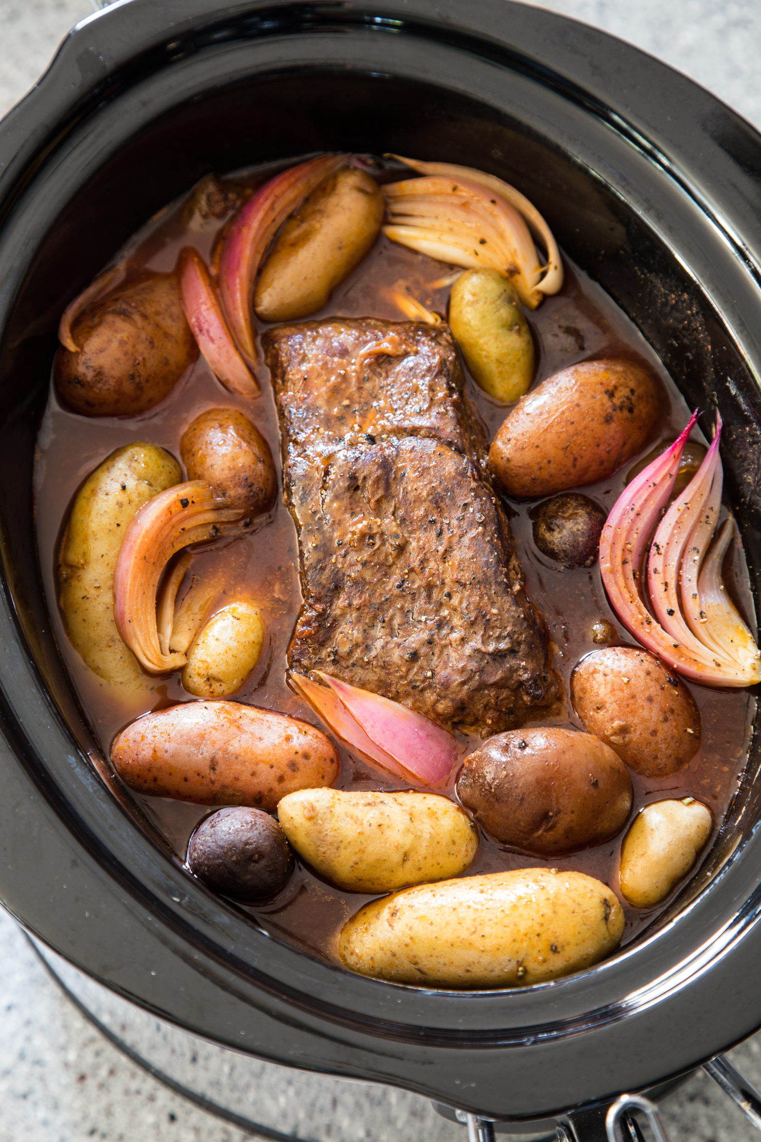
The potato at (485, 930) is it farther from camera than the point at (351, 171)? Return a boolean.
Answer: false
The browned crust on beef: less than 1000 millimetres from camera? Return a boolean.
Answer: true
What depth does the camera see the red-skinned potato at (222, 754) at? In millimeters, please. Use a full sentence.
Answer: The red-skinned potato at (222, 754) sits 369 millimetres from the camera.
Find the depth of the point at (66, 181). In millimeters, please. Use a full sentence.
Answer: The camera sees the point at (66, 181) at a depth of 374 millimetres.
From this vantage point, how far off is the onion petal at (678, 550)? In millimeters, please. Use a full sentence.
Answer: The distance between the lens and the onion petal at (678, 550) is 396 millimetres.
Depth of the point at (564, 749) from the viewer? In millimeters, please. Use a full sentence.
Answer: Along the camera's viewing axis, the point at (564, 749) is 366 millimetres out.
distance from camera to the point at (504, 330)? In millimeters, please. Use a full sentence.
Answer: The distance from the camera to the point at (504, 330) is 411 millimetres.
